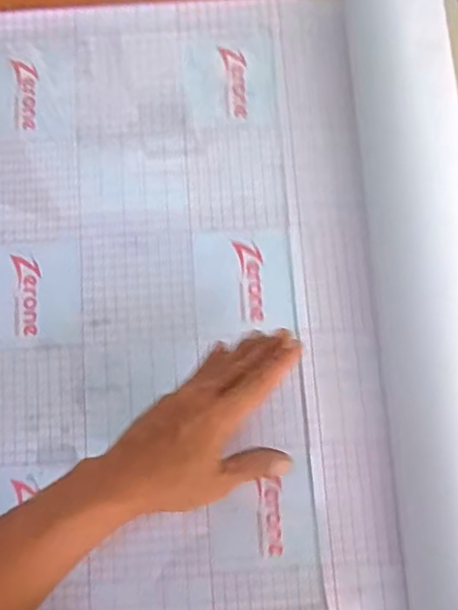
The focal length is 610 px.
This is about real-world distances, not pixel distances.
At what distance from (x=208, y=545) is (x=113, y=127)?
1.278 ft

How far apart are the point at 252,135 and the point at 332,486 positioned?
1.085 ft

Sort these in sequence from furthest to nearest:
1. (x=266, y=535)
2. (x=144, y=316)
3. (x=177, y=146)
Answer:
(x=177, y=146) > (x=144, y=316) > (x=266, y=535)

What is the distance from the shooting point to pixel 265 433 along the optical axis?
49.9 cm

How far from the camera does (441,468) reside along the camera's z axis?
45.9cm

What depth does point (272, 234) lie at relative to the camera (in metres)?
0.567

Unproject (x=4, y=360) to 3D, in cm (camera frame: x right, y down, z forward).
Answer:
(-19.5, 5.2, 52.4)

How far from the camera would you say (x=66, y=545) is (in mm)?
364

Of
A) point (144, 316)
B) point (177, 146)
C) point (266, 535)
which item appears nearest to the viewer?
point (266, 535)

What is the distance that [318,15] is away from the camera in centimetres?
63.8

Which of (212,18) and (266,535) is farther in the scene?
(212,18)

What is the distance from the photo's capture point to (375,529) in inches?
18.89

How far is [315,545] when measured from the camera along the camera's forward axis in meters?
0.474

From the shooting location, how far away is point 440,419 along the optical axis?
1.542ft

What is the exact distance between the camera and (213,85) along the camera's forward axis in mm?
613

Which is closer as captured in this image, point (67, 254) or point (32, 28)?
point (67, 254)

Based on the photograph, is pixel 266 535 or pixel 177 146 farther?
pixel 177 146

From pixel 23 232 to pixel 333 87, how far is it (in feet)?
1.040

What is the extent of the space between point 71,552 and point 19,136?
0.398m

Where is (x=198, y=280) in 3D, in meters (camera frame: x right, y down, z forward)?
(-0.028, -0.017, 0.552)

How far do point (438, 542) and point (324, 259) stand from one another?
0.259 meters

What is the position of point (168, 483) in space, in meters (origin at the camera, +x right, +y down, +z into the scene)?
(-0.042, 0.125, 0.405)

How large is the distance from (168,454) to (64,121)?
0.352m
